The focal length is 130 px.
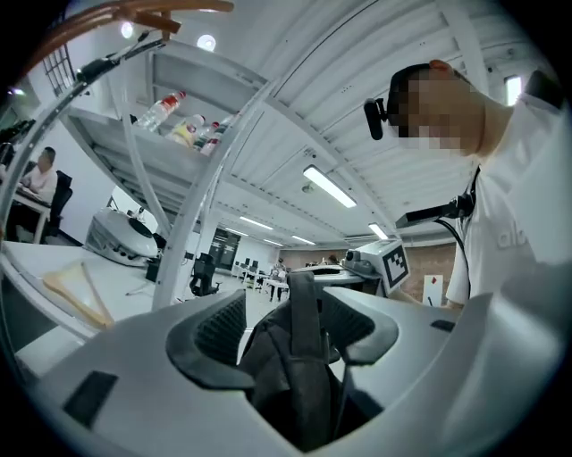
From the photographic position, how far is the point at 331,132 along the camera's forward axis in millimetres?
1463

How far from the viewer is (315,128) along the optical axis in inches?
57.51

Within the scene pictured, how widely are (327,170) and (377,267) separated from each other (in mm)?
2270

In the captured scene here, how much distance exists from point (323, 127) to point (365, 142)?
60.2 cm

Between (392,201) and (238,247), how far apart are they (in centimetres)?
484.9

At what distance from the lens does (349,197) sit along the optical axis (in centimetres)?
217.1

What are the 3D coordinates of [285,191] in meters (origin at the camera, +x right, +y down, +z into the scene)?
(-0.025, -0.826, 3.088)

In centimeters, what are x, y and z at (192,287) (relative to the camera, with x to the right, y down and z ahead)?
(-183.5, 120.0, 218.7)

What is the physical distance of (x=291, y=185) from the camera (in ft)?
9.16

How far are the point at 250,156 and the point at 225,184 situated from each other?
1.22 meters

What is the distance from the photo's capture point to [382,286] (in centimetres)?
17.0

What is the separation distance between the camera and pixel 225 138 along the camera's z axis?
263 mm

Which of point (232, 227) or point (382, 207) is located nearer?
point (382, 207)

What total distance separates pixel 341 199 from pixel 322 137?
1.11m

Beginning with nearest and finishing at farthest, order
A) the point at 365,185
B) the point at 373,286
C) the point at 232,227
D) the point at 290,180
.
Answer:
the point at 373,286 → the point at 365,185 → the point at 290,180 → the point at 232,227

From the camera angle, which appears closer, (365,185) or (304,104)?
(304,104)

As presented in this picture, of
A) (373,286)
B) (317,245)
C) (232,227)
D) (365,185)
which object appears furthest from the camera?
(317,245)

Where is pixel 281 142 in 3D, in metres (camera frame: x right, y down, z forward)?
(-0.068, -1.238, 1.785)

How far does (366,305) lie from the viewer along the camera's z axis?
72mm

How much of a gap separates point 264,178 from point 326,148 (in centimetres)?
155.2

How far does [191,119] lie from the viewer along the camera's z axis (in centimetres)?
27.6

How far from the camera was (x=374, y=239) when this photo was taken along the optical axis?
174.78 inches

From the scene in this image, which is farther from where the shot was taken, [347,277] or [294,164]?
[294,164]
